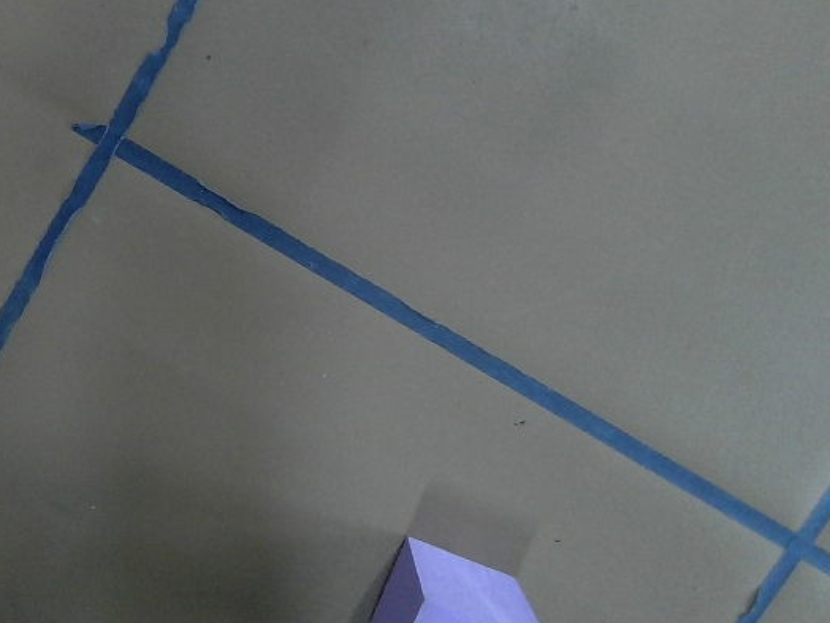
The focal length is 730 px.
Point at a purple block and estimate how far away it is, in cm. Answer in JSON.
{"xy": [447, 609], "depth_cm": 31.0}
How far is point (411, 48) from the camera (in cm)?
34.3
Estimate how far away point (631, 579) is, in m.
0.372
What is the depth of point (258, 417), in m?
0.360
